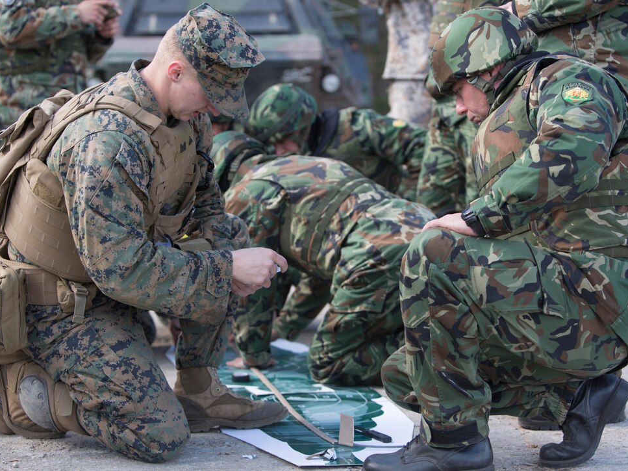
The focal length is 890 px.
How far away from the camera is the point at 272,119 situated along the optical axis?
4311 mm

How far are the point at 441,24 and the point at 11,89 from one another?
96.2 inches

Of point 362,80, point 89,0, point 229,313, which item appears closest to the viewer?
point 229,313

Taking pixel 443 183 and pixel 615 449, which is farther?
pixel 443 183

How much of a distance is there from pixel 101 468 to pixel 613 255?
1.55 m

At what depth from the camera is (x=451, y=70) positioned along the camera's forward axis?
2.52 metres

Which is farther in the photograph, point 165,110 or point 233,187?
point 233,187

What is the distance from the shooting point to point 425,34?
6581 millimetres

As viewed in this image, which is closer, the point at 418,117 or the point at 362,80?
the point at 418,117

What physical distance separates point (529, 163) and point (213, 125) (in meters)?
2.63

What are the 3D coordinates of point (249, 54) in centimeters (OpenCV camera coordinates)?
(-19, -54, 266)

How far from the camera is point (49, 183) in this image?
105 inches

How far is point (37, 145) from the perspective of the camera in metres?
2.73

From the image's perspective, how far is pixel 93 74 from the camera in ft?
24.4

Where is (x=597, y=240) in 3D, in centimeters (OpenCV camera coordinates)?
(76, 1, 239)

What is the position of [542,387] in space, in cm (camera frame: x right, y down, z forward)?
(67, 44, 259)

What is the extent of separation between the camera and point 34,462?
8.50ft

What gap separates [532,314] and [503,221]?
266 millimetres

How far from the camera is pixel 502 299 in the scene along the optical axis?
2329 mm

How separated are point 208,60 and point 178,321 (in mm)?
1702

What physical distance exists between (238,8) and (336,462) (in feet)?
19.8

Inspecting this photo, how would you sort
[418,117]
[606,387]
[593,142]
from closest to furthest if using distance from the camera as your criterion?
[593,142], [606,387], [418,117]

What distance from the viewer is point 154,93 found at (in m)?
2.72
